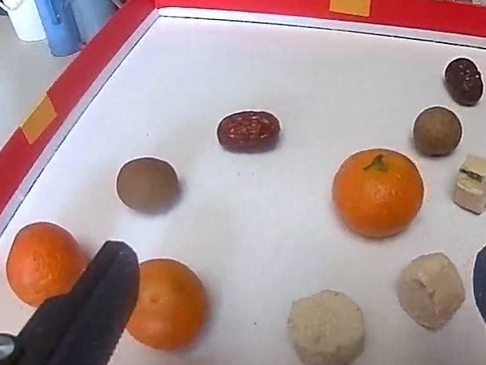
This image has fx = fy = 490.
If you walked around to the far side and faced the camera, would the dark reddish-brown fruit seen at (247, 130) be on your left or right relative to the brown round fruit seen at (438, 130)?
Right.

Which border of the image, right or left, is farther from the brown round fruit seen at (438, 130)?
Left.

